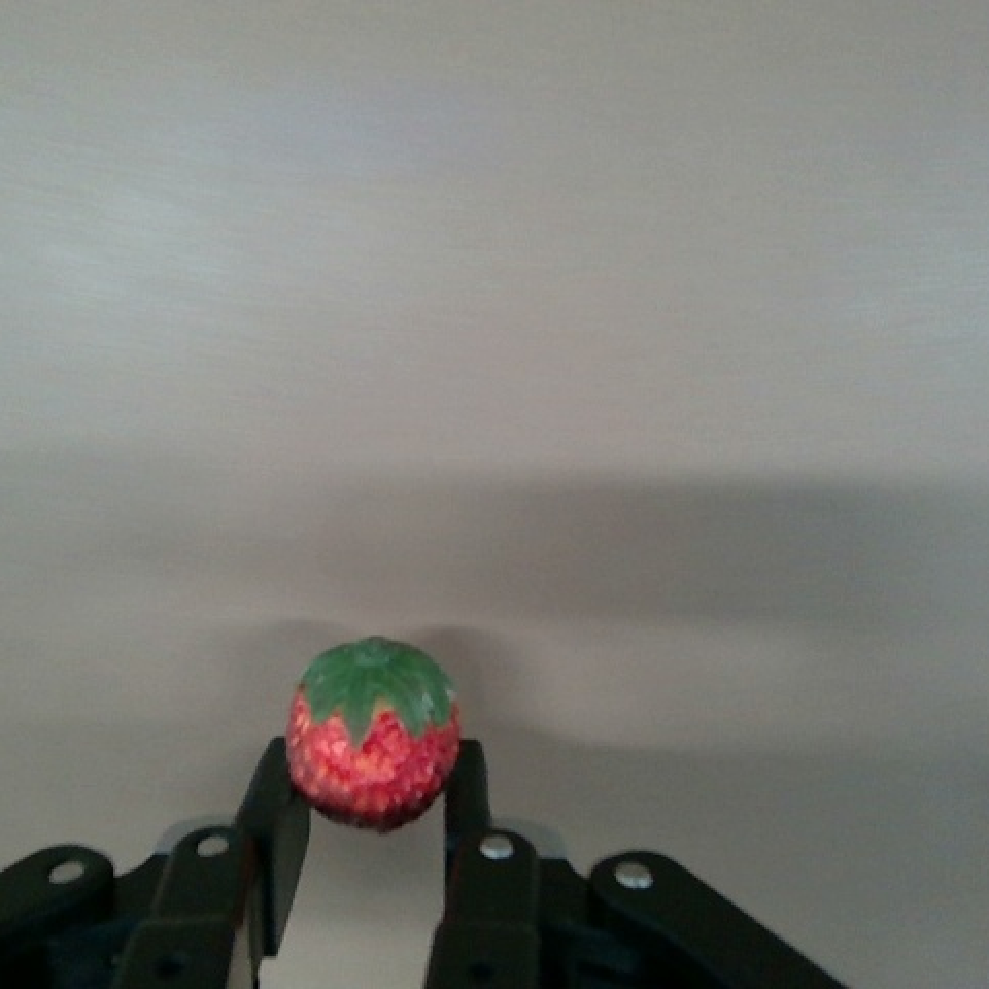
> Edge to edge, how wide is the strawberry (cm)?
3.0 cm.
> Please report the distance between the lens and the strawberry. [cm]
13.3 cm.
